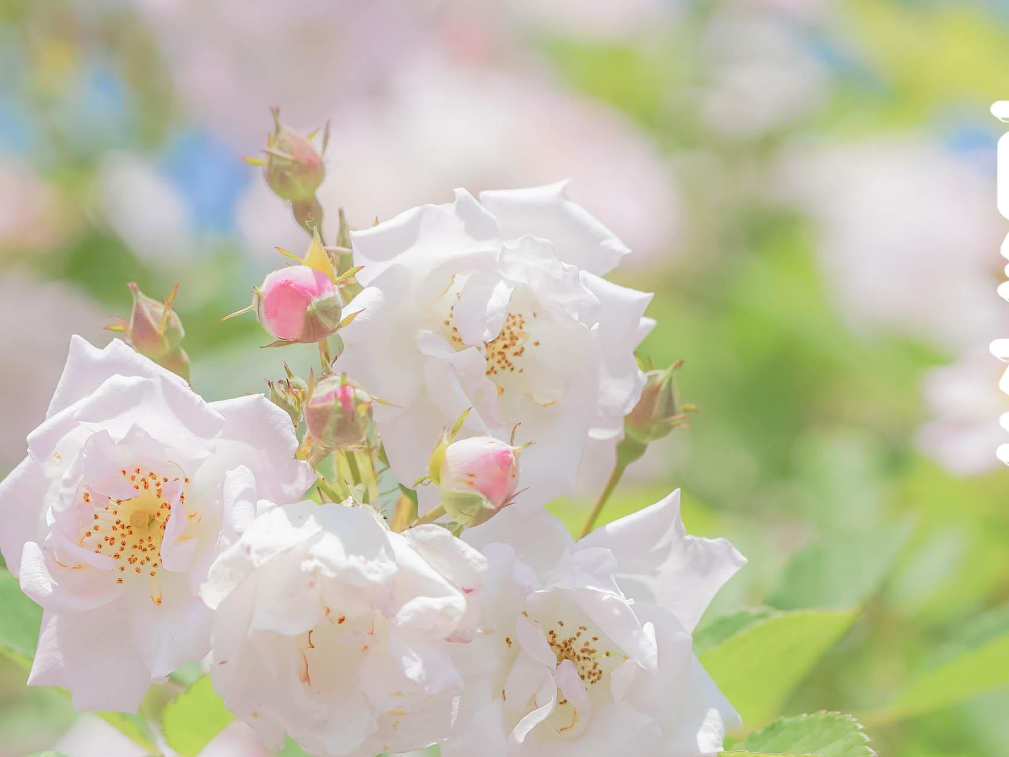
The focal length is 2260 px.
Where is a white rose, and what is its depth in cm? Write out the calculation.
Pixel: (130, 519)
Edge pixels: (76, 705), (176, 377)
Span in the image = √((176 - 76)² + (705 - 377)²) = 343 px
True span ≈ 5.3 cm
Distance = focal length × true span / span in the image = 2260 × 5.3 / 343 = 34.9 cm
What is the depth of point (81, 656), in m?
0.35
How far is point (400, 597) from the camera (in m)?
0.33
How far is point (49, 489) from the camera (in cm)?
35.0
